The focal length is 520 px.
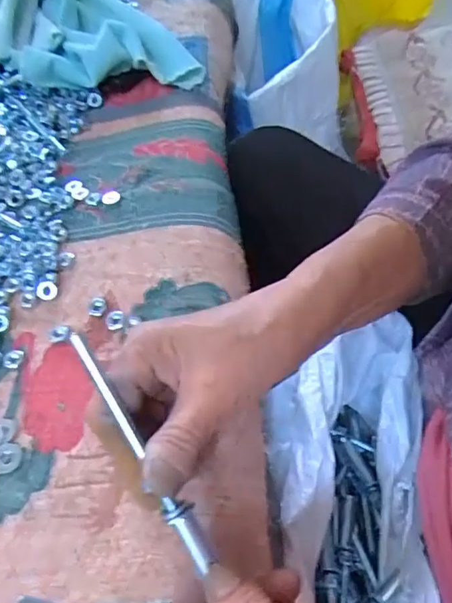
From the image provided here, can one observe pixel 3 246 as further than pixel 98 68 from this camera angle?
No

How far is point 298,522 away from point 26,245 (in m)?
0.29

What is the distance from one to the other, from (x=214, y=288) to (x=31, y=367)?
14.0 centimetres

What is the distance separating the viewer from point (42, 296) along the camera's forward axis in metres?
0.38

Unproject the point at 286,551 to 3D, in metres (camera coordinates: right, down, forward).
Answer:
(0.038, 0.160, 0.326)

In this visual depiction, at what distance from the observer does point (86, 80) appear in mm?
518

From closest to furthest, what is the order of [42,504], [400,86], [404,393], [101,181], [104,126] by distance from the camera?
[42,504] < [404,393] < [101,181] < [104,126] < [400,86]

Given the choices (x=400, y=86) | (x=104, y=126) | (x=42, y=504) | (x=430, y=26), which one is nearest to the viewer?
(x=42, y=504)

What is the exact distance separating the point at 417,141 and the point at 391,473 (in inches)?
23.11

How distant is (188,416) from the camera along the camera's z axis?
230mm

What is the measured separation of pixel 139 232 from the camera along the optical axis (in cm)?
41.0

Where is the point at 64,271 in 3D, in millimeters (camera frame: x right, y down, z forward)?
(-125, -23, 399)

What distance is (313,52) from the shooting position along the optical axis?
0.72m

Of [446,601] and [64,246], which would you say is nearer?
[446,601]

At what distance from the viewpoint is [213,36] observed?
1.960 feet

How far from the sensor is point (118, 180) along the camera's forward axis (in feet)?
1.47

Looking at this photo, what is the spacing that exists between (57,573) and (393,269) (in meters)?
0.25

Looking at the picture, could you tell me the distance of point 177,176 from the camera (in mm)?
444

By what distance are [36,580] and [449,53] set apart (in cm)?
102.6

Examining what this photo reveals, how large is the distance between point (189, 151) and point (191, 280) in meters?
0.14

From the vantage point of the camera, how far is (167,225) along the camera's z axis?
414mm

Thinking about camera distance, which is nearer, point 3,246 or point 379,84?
point 3,246

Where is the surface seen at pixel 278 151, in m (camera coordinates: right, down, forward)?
(0.049, -0.143, 0.499)
